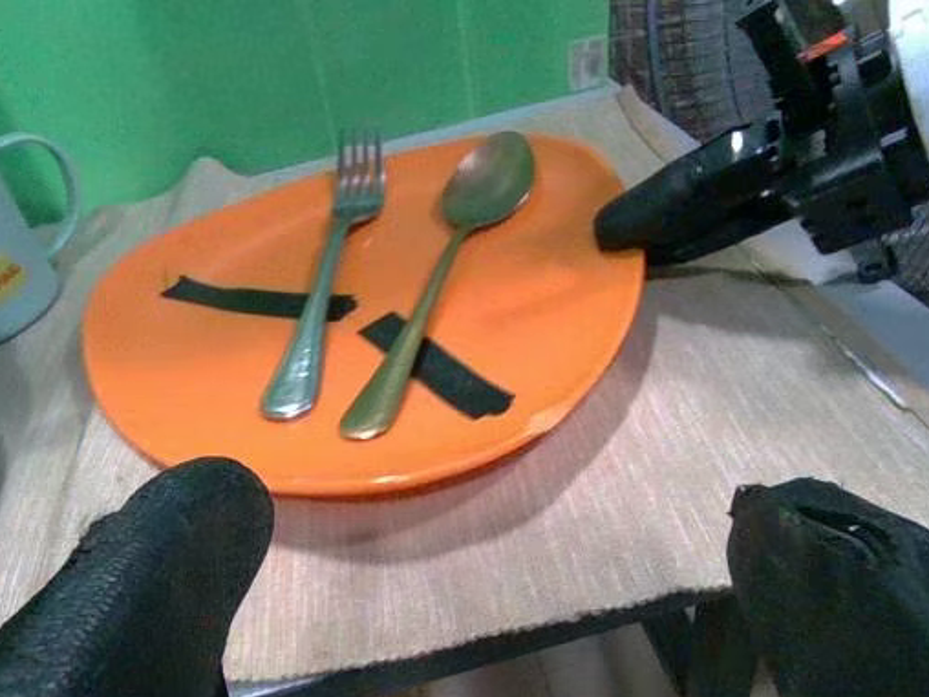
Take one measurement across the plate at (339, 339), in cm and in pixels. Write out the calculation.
True span ≈ 19.8 cm
Edge pixels: (100, 408), (640, 254)
Span in pixels = sqrt((640 - 100)^2 + (408 - 254)^2) = 562 px
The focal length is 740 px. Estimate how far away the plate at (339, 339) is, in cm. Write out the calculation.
Distance from the camera = focal length * true span / span in pixels = 740 * 19.8 / 562 = 26.1 cm
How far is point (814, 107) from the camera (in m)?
0.213
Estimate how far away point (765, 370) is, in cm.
23.6
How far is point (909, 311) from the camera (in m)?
0.246
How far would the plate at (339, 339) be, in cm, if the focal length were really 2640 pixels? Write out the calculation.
Distance from the camera = focal length * true span / span in pixels = 2640 * 19.8 / 562 = 93.0 cm
